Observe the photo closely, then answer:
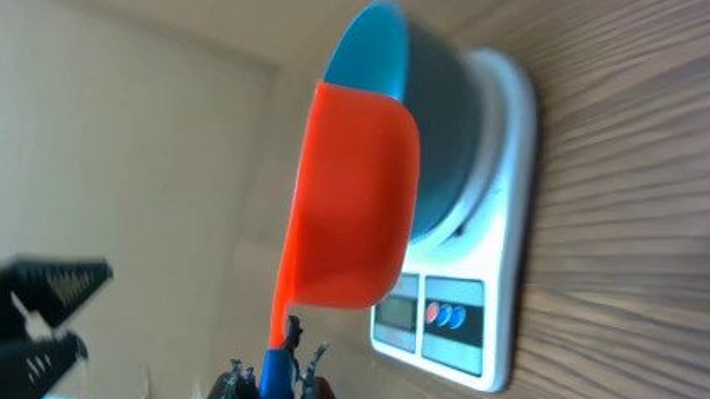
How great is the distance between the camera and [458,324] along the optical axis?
1.121ft

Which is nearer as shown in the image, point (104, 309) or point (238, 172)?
point (104, 309)

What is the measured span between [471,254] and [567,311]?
0.214 ft

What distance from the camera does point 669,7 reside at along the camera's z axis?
0.287 meters

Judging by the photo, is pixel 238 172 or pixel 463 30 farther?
pixel 238 172

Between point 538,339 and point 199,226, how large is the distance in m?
0.920

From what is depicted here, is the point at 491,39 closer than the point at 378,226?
No

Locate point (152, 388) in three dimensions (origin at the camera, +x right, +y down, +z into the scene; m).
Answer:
(-0.418, 0.392, 1.078)

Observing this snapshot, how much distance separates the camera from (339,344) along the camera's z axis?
0.536 meters

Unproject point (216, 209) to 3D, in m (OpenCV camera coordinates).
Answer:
(-0.297, 0.022, 1.137)

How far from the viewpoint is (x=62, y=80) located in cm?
99.8

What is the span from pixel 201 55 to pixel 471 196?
0.924 meters

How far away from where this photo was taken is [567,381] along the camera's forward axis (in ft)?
0.931

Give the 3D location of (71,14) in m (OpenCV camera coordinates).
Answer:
(-0.552, -0.362, 0.999)

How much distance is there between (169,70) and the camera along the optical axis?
1087mm

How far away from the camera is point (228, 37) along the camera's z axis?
1049 mm

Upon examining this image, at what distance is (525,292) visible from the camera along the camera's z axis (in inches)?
12.82

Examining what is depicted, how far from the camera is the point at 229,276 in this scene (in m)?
1.085

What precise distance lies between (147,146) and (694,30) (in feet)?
3.252

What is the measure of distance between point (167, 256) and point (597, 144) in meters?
0.955

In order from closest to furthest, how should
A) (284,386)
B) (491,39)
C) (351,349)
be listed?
(284,386) < (491,39) < (351,349)

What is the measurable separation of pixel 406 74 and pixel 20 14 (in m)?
0.985

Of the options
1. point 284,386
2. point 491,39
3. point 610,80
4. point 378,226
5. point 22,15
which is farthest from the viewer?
point 22,15
